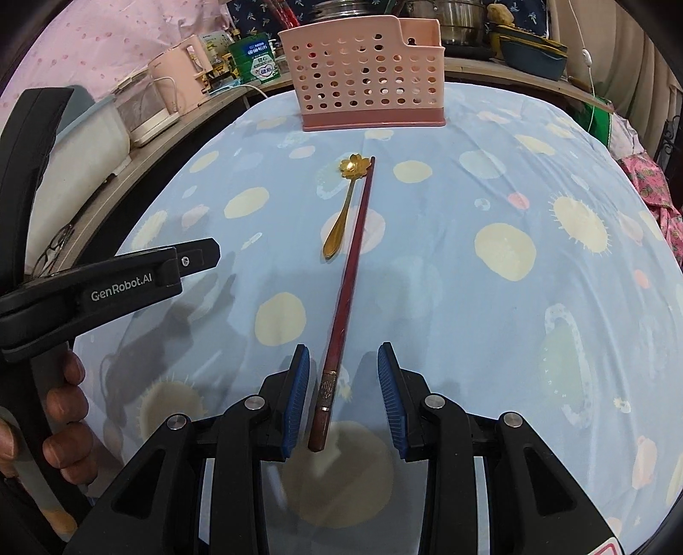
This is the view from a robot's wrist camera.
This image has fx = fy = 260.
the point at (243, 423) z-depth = 6.7 centimetres
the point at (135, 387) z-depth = 14.1 centimetres
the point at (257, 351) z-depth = 14.4 centimetres
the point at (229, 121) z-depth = 59.7 centimetres
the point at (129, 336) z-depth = 16.9 centimetres
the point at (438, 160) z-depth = 21.4 centimetres
